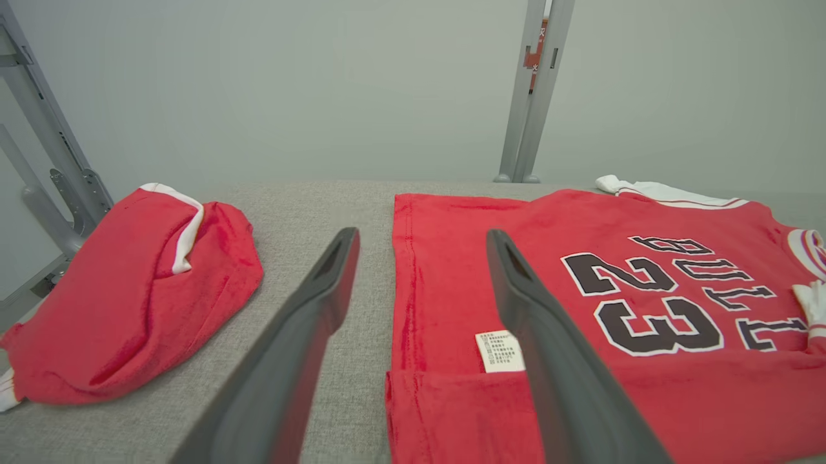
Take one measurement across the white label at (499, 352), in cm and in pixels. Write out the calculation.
Actual size ≈ 2.6 cm
Edges: (494, 331), (505, 372)
Apparent size = sqrt((505 - 494)^2 + (372 - 331)^2) = 42 px
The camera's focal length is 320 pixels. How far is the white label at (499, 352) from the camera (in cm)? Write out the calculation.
Depth = focal length * actual size / apparent size = 320 * 2.6 / 42 = 19.8 cm
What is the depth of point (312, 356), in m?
0.070
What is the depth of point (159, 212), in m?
0.252
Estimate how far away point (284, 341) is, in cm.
6.6
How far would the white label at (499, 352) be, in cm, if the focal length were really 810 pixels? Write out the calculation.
Depth = focal length * actual size / apparent size = 810 * 2.6 / 42 = 50.1 cm
